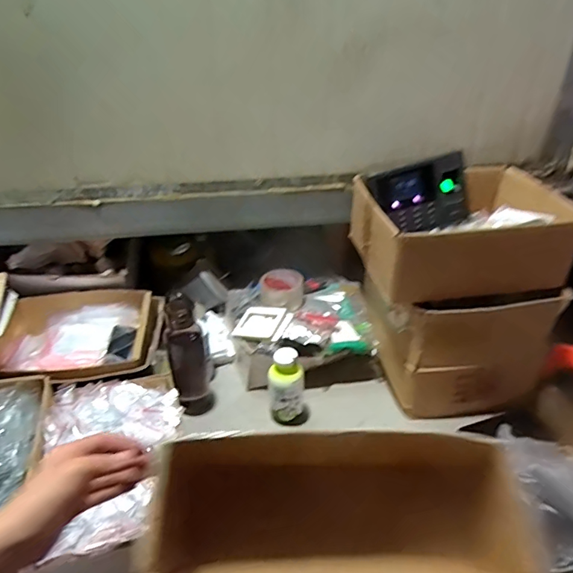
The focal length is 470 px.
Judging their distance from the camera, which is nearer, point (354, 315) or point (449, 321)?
point (449, 321)

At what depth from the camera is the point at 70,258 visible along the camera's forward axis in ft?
3.027

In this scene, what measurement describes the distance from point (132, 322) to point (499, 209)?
73.6 cm

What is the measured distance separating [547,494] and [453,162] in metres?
0.544

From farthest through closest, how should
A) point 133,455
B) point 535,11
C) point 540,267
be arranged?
point 535,11 > point 540,267 > point 133,455

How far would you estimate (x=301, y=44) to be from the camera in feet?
2.653

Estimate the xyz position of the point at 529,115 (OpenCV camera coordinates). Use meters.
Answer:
(0.457, -0.322, 0.887)

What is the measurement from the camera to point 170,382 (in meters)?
0.781

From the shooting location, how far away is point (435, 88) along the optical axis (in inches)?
33.06

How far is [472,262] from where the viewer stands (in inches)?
28.07

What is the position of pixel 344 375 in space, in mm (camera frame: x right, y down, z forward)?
(113, 173, 914)

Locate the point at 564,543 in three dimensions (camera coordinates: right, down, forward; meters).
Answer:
(0.340, 0.314, 0.572)

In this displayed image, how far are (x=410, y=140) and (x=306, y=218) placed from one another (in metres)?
0.242

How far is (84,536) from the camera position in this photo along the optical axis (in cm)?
55.4

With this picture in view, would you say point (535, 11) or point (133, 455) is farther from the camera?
point (535, 11)

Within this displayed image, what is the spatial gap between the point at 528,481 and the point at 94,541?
0.535m

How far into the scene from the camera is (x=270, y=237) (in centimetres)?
113.3

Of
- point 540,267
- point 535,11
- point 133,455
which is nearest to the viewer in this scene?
point 133,455

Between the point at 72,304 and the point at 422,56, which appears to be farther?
the point at 72,304

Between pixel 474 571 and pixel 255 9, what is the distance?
87.1 centimetres

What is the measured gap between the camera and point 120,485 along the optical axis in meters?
0.487

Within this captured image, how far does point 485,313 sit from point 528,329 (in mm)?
80

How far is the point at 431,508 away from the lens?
1.230ft
